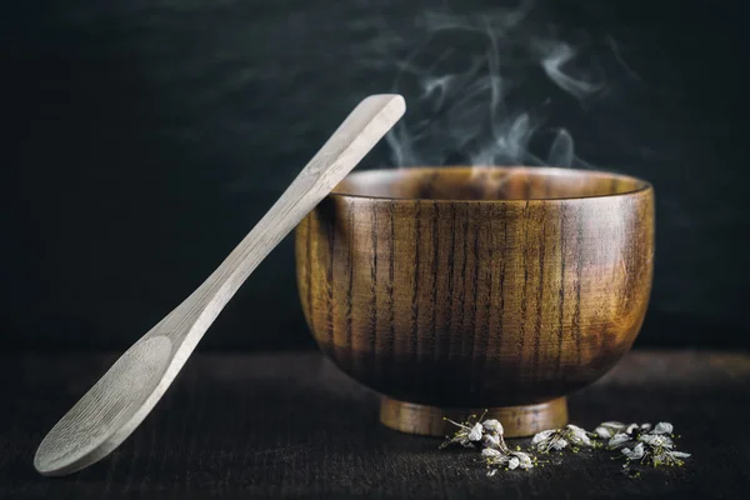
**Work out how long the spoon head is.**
2.2 inches

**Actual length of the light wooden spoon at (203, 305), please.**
6.4 inches

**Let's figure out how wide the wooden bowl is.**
4.5 inches

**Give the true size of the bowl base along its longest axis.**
2.5 inches

